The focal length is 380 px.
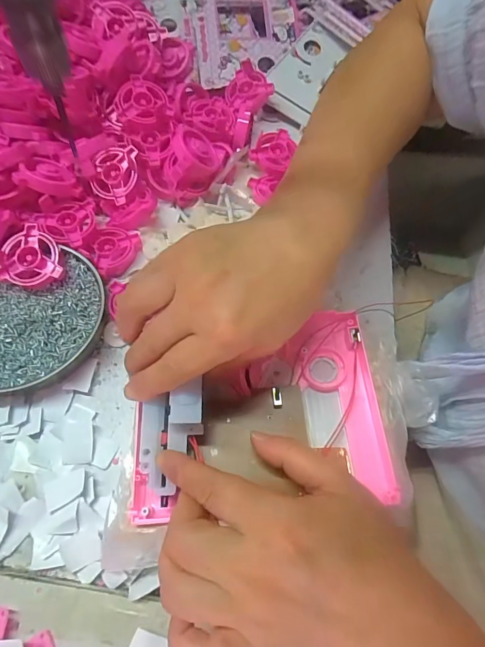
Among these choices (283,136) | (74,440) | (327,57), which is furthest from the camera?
(327,57)

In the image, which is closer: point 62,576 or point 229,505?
point 229,505

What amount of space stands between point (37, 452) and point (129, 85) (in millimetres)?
346

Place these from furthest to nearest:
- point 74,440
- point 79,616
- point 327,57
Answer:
point 327,57 → point 74,440 → point 79,616

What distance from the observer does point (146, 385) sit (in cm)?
22.5

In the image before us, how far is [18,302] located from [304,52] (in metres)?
0.43

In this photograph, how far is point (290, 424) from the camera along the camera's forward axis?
25.4 centimetres

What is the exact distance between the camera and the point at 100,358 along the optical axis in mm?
314

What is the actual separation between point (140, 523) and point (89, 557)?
52 mm

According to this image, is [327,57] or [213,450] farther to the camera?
[327,57]

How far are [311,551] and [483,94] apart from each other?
0.28 meters

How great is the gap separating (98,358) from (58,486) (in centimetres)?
9.9

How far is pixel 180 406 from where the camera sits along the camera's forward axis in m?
0.22

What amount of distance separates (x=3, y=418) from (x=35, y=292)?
0.11 metres

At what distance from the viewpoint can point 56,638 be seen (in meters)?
0.22

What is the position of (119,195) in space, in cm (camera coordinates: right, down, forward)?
(-11.8, -12.3, 36.2)

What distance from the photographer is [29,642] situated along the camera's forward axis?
21.7cm

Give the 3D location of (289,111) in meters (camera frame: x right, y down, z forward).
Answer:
(0.055, -0.244, 0.435)

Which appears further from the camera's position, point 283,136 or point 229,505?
point 283,136

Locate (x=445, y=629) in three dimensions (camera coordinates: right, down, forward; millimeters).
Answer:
(98, 147, 181)

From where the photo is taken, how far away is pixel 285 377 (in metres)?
0.28

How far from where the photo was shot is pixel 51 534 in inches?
9.89

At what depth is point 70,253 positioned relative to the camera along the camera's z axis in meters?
0.34
